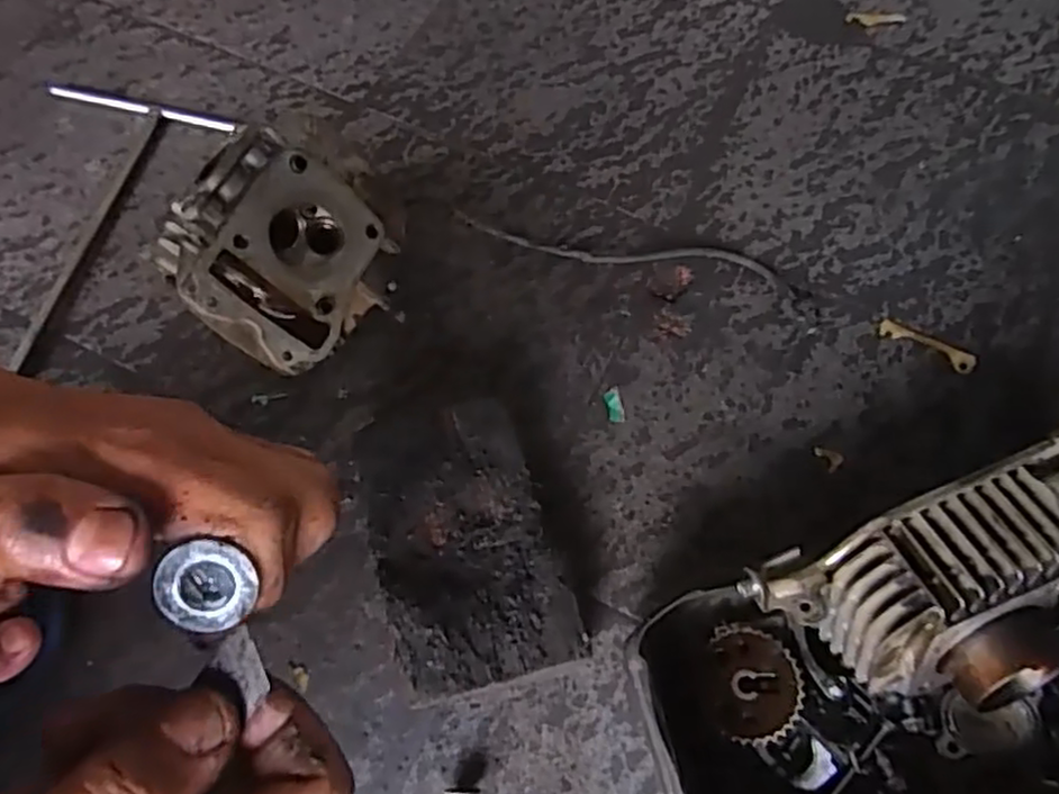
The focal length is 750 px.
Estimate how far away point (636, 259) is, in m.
0.587
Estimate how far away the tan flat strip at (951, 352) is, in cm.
57.8
